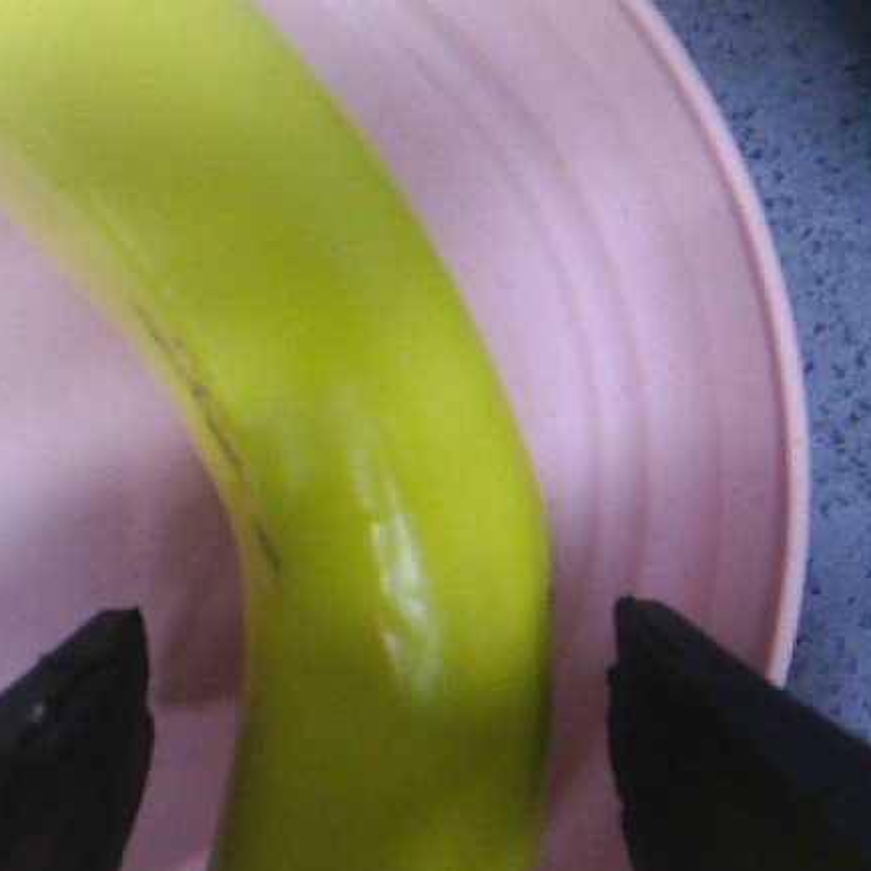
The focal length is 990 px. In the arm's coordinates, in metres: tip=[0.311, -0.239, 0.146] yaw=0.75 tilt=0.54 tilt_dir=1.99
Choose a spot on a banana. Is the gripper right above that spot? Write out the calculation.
Banana: pixel (159, 139)
Going straight down, the gripper lands at: (377, 723)
Offset right in the image ≈ -0.028 m
Offset up in the image ≈ 0.058 m
Image right, in the arm's axes = (cos(yaw), sin(yaw)) = (cos(0.75), sin(0.75)) = (0.732, 0.682)
Image up, in the arm's axes = (-sin(yaw), cos(yaw)) = (-0.682, 0.732)
Move = offset right × image right + offset up × image up = -0.028 × (0.732, 0.682) + 0.058 × (-0.682, 0.732) = (-0.060, 0.023) m
Goal = tip + move = (0.311, -0.239) + (-0.060, 0.023) = (0.251, -0.216) m
Length of the move = √((-0.060)² + 0.023²) = 0.064 m
Lined up (within 0.02 m)? 0.064 ≥ 0.02, so no
